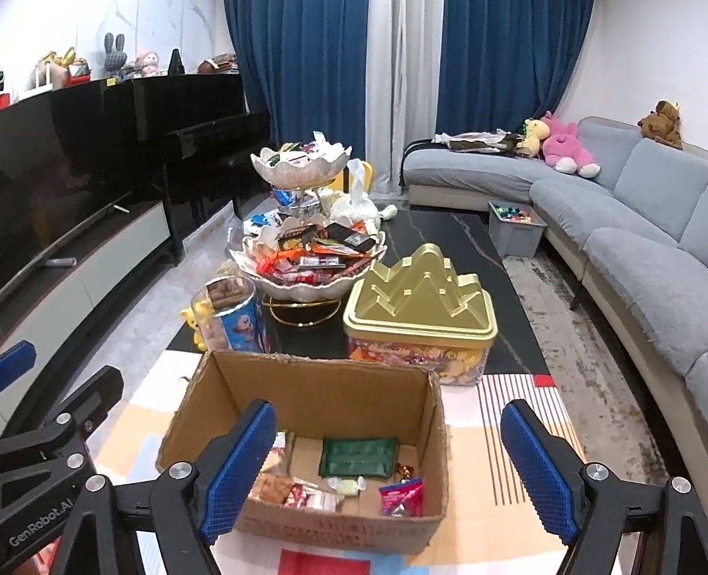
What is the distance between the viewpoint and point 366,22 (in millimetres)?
1932

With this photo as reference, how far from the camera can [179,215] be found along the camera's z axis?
1737 millimetres

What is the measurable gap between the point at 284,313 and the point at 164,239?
1.355 m

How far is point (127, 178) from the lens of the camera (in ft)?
4.948

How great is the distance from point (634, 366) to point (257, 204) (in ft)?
8.408

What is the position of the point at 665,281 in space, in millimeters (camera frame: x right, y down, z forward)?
(899, -38, 654)

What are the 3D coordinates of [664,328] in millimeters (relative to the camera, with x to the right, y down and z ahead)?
(816, 93, 591)

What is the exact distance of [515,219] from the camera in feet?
5.193

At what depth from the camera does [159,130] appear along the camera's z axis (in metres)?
1.561

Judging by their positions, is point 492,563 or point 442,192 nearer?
point 492,563

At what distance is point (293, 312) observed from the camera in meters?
0.624

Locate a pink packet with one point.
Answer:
(401,497)

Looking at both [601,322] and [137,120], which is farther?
[137,120]

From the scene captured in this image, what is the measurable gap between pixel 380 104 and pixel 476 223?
1.765 m

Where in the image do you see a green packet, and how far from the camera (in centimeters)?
(358, 457), 34.8 centimeters

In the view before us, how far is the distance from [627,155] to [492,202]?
1.005 metres

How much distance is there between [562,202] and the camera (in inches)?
51.04

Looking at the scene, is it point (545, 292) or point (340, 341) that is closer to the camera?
point (340, 341)

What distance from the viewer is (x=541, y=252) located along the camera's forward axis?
1.671 m
